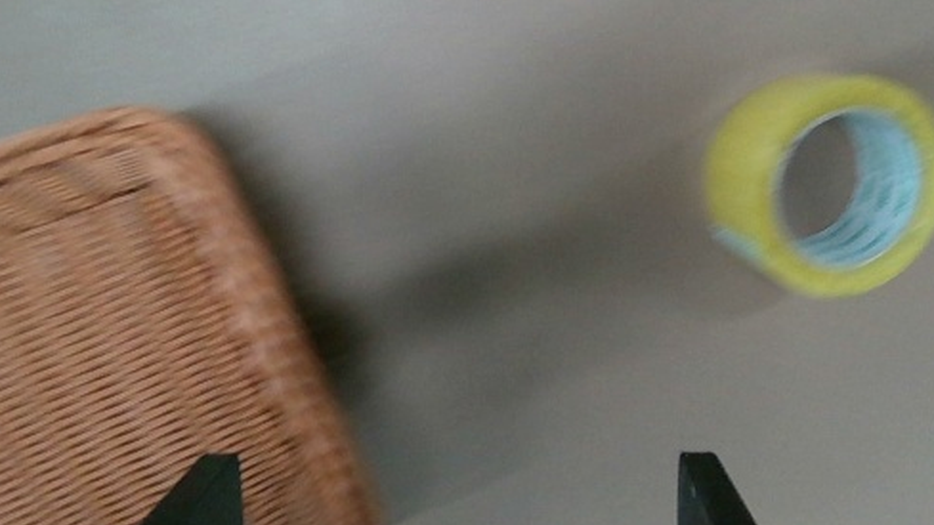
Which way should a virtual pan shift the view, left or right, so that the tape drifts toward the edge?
Left
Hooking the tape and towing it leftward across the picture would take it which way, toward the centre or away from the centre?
Toward the centre
